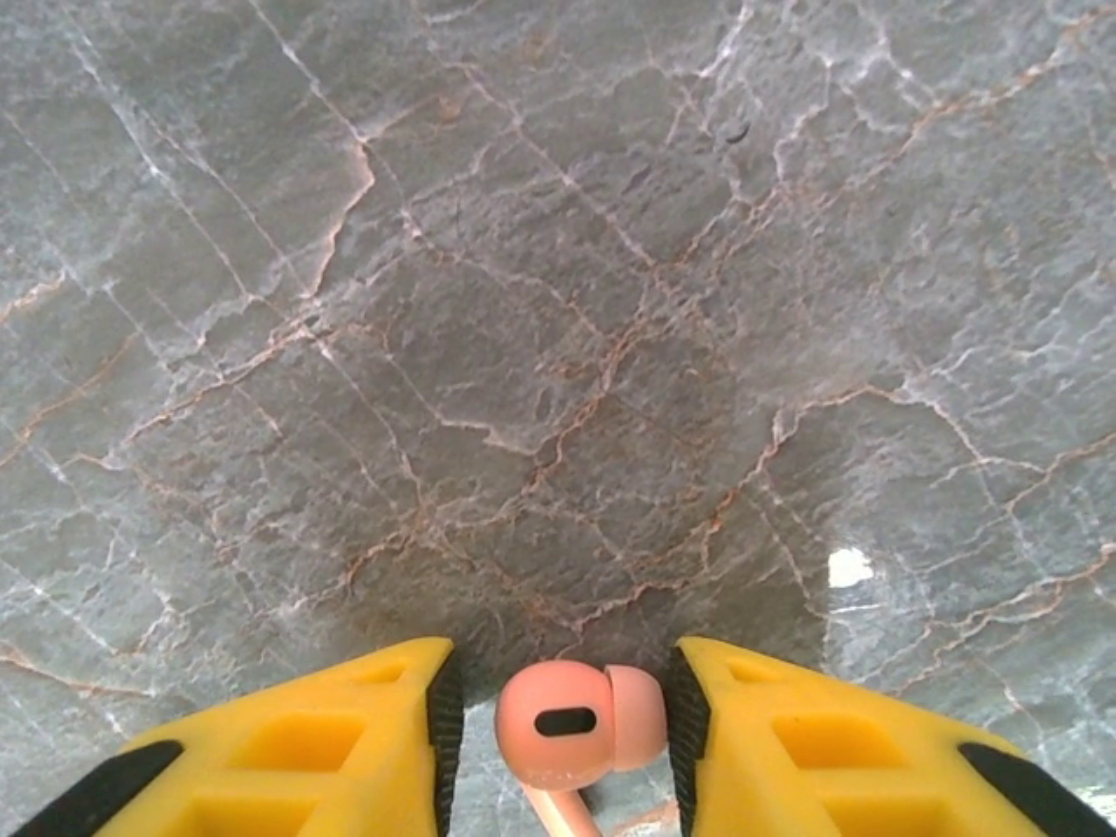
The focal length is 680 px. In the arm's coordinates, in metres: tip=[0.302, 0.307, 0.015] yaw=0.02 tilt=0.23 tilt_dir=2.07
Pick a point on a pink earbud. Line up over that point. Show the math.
Pink earbud: at (576, 722)
Where the gripper would land: (567, 669)
Gap right in the picture ≈ 0.002 m
Gap up in the picture ≈ -0.002 m
Picture right, in the arm's axes = (cos(yaw), sin(yaw)) = (cos(0.02), sin(0.02)) = (1.000, 0.020)
Picture up, in the arm's axes = (-sin(yaw), cos(yaw)) = (-0.020, 1.000)
Move = gap right · picture right + gap up · picture up = 0.002 · (1.000, 0.020) + (-0.002) · (-0.020, 1.000) = (0.002, -0.002) m
Target = tip + move = (0.302, 0.307) + (0.002, -0.002) = (0.304, 0.305) m
Distance to move = √(0.002² + (-0.002)²) = 0.003 m
Lined up before the move (within 0.02 m)? 0.003 < 0.02, so yes
